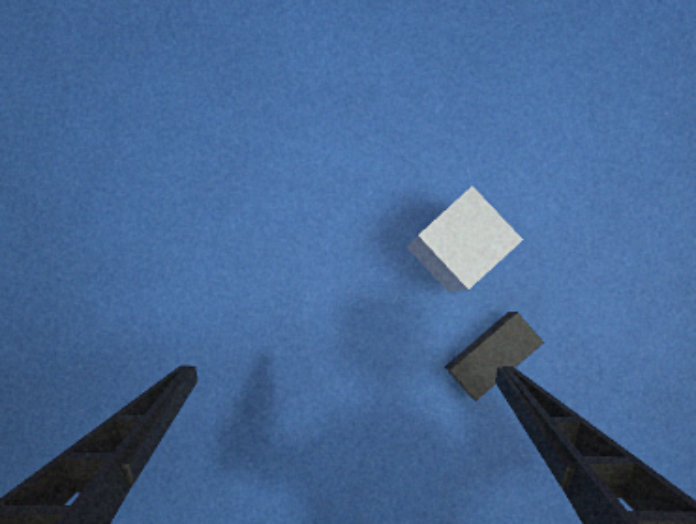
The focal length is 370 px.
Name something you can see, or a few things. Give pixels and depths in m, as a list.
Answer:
- cube (464, 243): 0.180 m
- block (492, 352): 0.197 m

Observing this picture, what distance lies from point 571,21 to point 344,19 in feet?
0.434

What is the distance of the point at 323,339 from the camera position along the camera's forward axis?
20.9cm

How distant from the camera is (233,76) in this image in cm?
22.7

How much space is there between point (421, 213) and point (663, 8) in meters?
0.184

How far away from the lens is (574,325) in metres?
0.211

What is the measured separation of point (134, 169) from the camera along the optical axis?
0.722 feet

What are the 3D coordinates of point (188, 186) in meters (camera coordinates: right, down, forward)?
(-0.093, -0.043, 0.219)

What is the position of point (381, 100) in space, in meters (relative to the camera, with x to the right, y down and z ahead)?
(0.019, -0.093, 0.226)

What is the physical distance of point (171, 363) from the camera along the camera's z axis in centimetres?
20.7

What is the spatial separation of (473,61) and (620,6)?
9.1 centimetres

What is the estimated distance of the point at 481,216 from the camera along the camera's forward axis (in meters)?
0.182

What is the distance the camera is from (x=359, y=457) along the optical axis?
7.91 inches

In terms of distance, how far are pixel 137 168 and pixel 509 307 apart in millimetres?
230

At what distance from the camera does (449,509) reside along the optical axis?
0.198m
